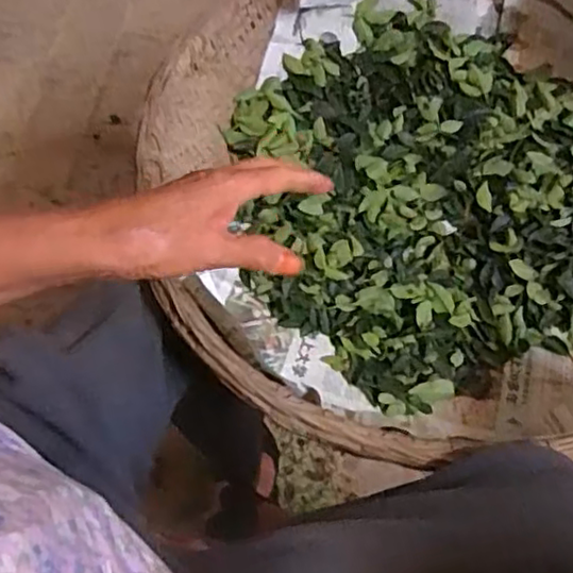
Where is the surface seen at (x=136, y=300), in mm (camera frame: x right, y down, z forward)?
(-132, 12, 633)

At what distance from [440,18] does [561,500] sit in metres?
0.567

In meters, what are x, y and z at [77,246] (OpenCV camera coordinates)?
(-0.103, -0.021, 0.353)

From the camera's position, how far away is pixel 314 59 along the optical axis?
0.791 m

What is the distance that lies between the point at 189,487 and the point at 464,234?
56.3 centimetres

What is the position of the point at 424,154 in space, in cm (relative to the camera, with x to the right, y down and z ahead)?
(16.0, -15.0, 73.8)

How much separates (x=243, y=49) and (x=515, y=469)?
545 millimetres

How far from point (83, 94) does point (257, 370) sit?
964 millimetres

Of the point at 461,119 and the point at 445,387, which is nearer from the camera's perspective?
the point at 445,387

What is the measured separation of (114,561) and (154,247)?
162 millimetres

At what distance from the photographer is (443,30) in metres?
0.773

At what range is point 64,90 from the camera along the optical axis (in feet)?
4.505

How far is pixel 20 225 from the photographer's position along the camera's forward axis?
1.144 ft

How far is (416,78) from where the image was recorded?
75.9 cm

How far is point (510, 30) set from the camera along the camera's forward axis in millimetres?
765

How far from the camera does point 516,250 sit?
2.262 feet

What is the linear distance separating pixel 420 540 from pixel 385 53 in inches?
21.88

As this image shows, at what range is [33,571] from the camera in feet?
1.011

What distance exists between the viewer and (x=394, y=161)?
2.429ft

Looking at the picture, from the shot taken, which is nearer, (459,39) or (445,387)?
(445,387)
